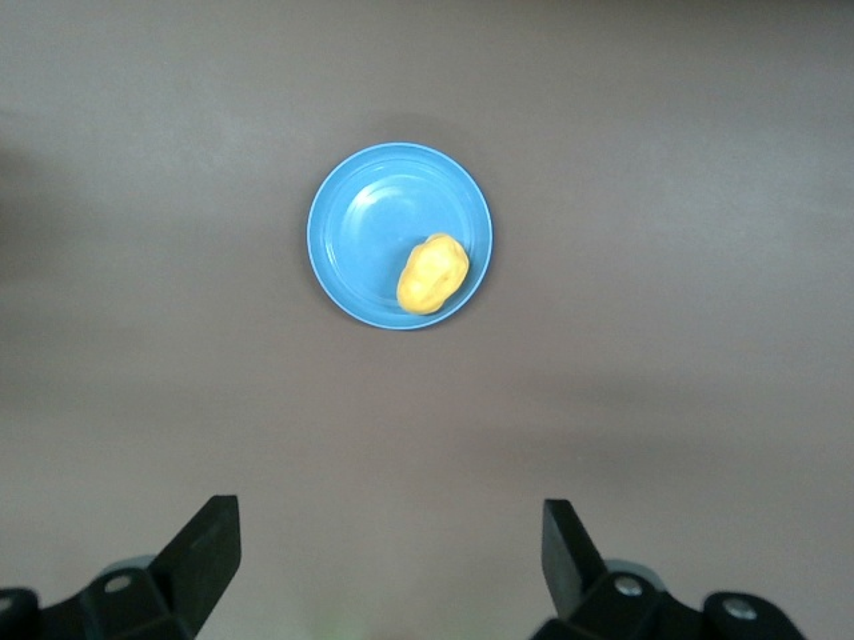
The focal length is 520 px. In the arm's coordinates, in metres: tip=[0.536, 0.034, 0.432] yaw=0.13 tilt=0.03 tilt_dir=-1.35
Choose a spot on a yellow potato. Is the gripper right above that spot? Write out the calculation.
Yellow potato: at (437, 266)
Spot straight below the gripper: (416, 322)
Offset right in the image ≈ 0.023 m
Offset up in the image ≈ 0.063 m
Image right, in the arm's axes = (cos(yaw), sin(yaw)) = (cos(0.13), sin(0.13)) = (0.992, 0.130)
Image up, in the arm's axes = (-sin(yaw), cos(yaw)) = (-0.130, 0.992)
Move = offset right · image right + offset up · image up = 0.023 · (0.992, 0.130) + 0.063 · (-0.130, 0.992) = (0.015, 0.065) m
New position = tip + move = (0.536, 0.034) + (0.015, 0.065) = (0.551, 0.099) m
Distance to move = √(0.015² + 0.065²) = 0.067 m
Lined up (within 0.02 m)? 0.067 ≥ 0.02, so no
